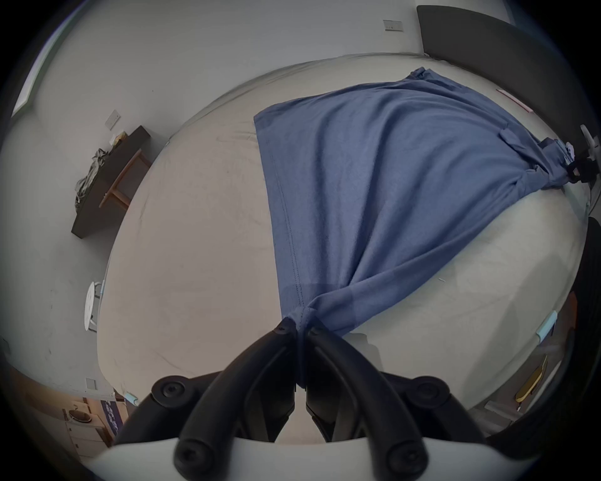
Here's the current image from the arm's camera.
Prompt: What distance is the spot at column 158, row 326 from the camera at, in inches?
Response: I'd say 7.1 inches.

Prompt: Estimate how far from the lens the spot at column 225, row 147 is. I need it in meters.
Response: 0.352 meters, roughly.

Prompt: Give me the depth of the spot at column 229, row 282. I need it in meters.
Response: About 0.179 meters from the camera.

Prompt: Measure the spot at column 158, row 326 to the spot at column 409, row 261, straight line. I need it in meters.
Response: Straight line: 0.315 meters.

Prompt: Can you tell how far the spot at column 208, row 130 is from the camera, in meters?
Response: The spot at column 208, row 130 sits about 0.503 meters away.

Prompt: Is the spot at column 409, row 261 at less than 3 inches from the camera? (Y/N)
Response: N

